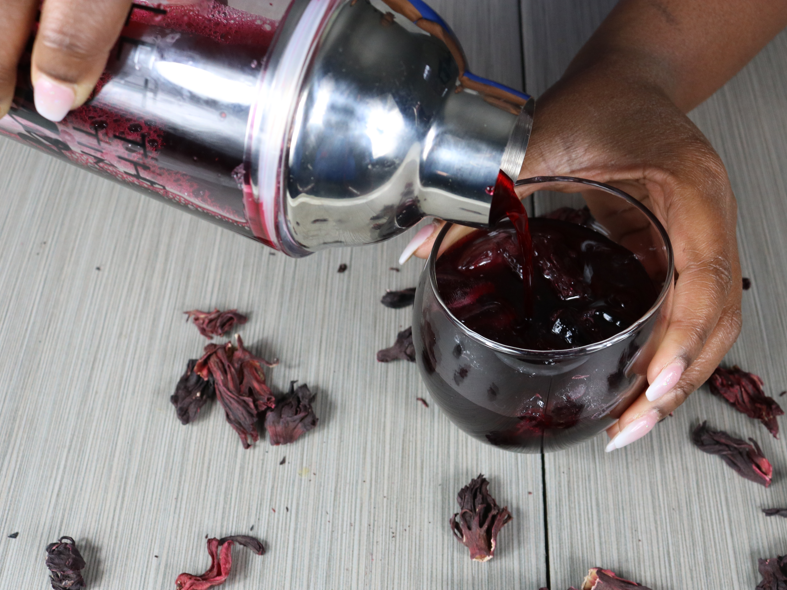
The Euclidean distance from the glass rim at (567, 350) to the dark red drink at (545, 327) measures 3.2cm.
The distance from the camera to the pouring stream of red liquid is 38.2cm.
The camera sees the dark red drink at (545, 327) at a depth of 37.7cm.
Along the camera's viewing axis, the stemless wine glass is 35.8cm out.
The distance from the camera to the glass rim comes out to 34.7cm.
